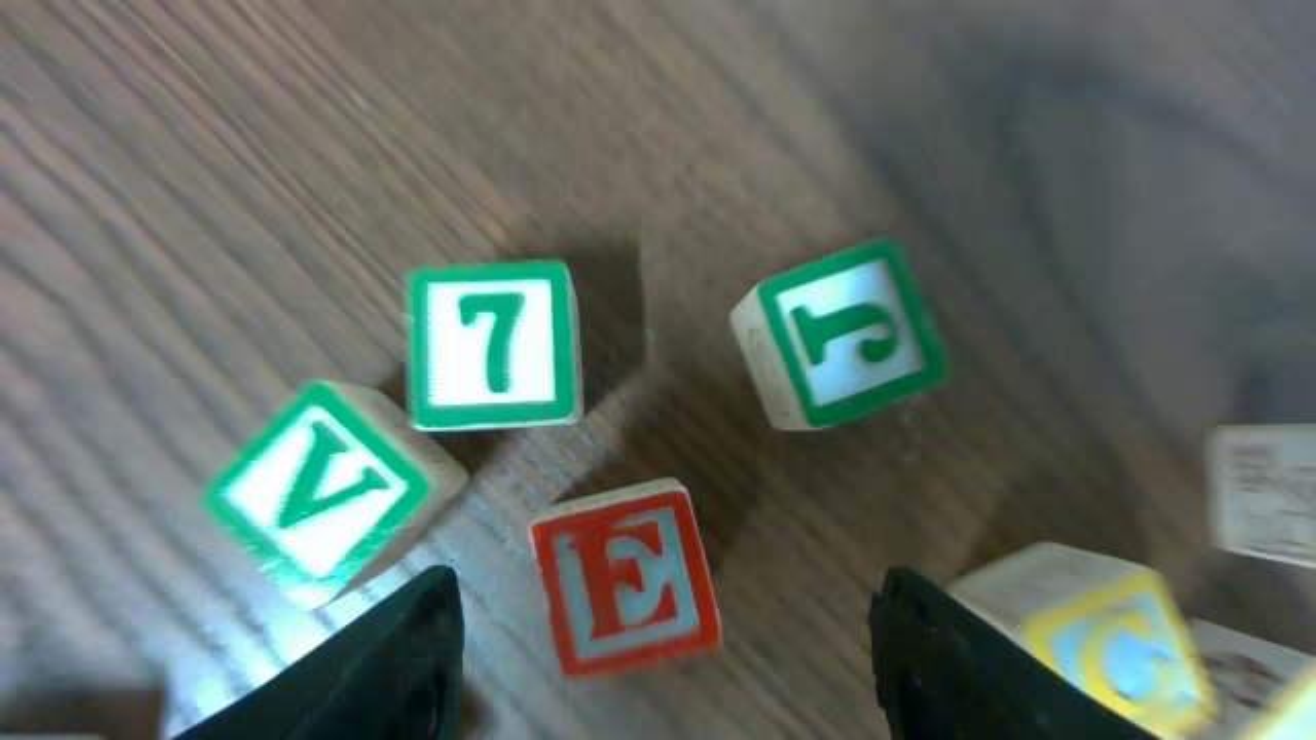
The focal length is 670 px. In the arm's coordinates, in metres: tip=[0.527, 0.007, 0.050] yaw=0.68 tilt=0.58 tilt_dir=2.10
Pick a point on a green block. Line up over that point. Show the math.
Green block: at (829, 321)
Where the gripper would land: (643, 575)
Error right in the picture ≈ 0.035 m
Error up in the picture ≈ 0.048 m
Picture right, in the arm's axes = (cos(yaw), sin(yaw)) = (cos(0.68), sin(0.68)) = (0.778, 0.629)
Picture up, in the arm's axes = (-sin(yaw), cos(yaw)) = (-0.629, 0.778)
Move = error right × picture right + error up × picture up = 0.035 × (0.778, 0.629) + 0.048 × (-0.629, 0.778) = (-0.003, 0.059) m
Goal = tip + move = (0.527, 0.007) + (-0.003, 0.059) = (0.524, 0.066) m
Length of the move = √((-0.003)² + 0.059²) = 0.059 m
Lined up before the move (within 0.02 m)? 0.059 ≥ 0.02, so no
